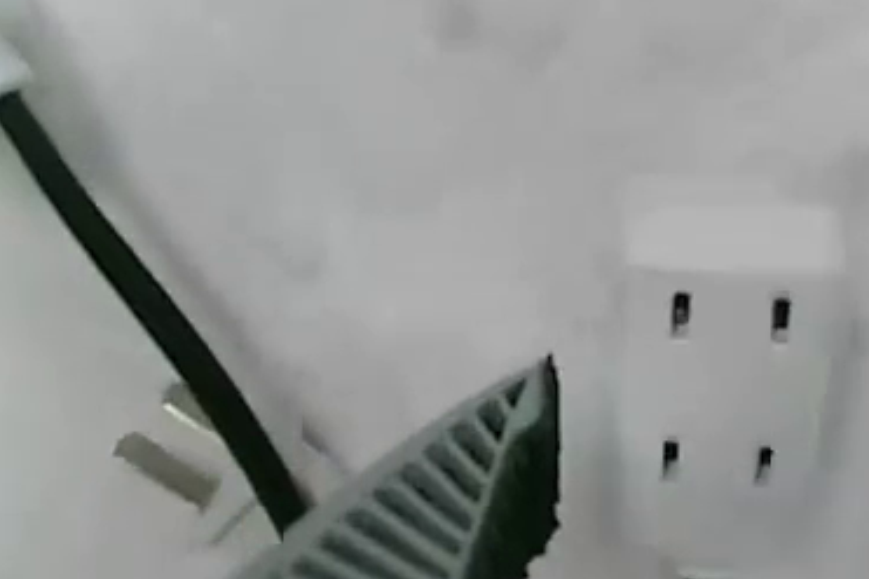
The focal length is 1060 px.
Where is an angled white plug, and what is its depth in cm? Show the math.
Pixel: (739, 289)
Endpoints: (620, 381), (832, 394)
Span in pixels = √((832 - 620)² + (394 - 381)²) = 212 px
Physical span ≈ 2.9 cm
Distance = focal length × physical span / span in pixels = 1060 × 2.9 / 212 = 14.5 cm
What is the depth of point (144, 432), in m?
0.156
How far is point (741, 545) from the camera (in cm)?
15.6
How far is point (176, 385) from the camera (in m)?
0.153
